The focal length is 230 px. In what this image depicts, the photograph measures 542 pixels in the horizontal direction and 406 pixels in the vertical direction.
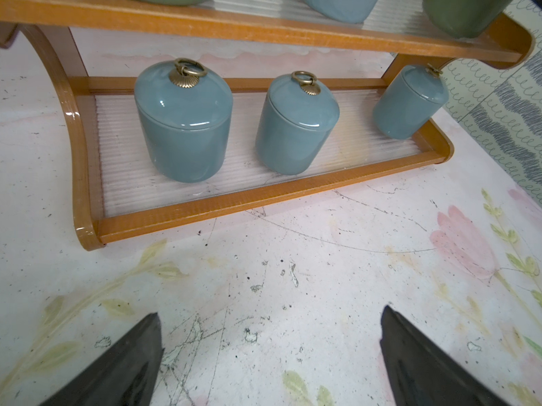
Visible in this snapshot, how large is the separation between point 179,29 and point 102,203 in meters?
0.16

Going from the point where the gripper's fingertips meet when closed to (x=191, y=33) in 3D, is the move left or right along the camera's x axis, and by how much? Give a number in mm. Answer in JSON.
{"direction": "left", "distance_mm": 43}

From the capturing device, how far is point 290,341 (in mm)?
208

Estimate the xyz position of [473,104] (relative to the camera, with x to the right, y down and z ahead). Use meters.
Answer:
(0.473, -0.215, 0.522)

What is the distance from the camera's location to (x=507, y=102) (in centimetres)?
47.4

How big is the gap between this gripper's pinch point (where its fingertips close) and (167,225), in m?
0.14

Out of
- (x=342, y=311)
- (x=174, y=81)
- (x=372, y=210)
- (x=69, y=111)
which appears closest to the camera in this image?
(x=174, y=81)

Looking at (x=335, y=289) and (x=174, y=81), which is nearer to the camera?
(x=174, y=81)

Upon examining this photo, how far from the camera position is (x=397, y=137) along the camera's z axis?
1.175 feet

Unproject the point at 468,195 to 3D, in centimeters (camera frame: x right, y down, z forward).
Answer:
(33.1, -1.2, 37.9)

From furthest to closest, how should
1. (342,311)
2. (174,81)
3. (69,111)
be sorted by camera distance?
(342,311)
(69,111)
(174,81)

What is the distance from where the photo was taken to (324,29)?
152mm

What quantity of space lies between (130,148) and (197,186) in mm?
82

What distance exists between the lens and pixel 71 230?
20.1 cm

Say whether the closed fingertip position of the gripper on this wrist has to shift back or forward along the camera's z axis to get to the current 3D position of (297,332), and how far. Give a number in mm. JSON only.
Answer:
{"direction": "forward", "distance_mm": 117}

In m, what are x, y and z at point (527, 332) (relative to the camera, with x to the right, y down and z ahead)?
(0.316, 0.150, 0.282)

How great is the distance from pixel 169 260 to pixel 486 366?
34.7cm

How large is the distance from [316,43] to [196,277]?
202 millimetres

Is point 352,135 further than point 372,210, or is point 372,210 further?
point 352,135

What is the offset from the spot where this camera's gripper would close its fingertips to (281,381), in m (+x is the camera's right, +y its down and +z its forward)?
(0.008, 0.090, 0.097)

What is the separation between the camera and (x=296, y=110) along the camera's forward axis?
0.21m

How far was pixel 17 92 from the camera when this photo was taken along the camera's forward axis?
0.808 ft

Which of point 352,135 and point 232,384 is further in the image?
point 352,135

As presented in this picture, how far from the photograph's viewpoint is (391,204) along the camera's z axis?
322 millimetres

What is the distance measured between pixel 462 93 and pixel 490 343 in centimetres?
52.1

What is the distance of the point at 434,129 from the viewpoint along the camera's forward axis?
374 mm

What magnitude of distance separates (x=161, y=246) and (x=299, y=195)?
0.486 feet
